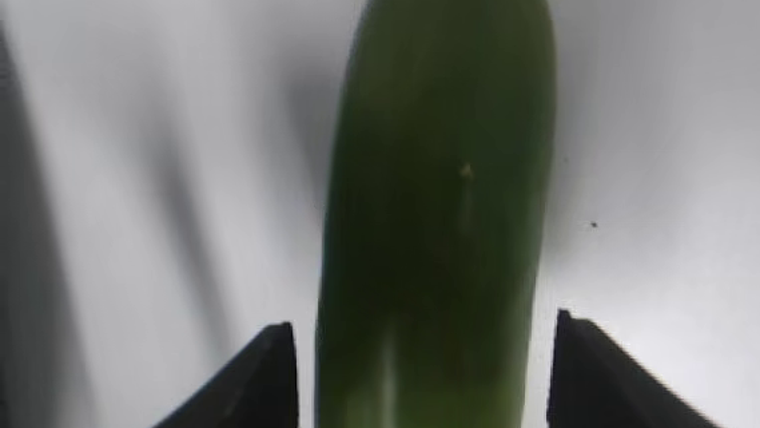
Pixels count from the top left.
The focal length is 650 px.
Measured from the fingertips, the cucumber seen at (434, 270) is 2.0 centimetres away.
